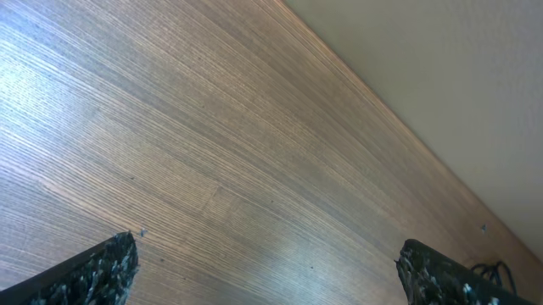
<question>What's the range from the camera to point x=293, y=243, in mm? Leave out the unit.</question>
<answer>410</answer>
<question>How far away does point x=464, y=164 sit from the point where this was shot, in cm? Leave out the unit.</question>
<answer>55.3</answer>
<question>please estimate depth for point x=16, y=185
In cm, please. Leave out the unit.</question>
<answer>27.2</answer>
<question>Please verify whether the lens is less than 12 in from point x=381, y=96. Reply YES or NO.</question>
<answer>NO</answer>
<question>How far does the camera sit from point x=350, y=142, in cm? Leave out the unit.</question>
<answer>46.7</answer>
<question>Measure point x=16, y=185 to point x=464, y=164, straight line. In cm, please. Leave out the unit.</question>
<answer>70.4</answer>
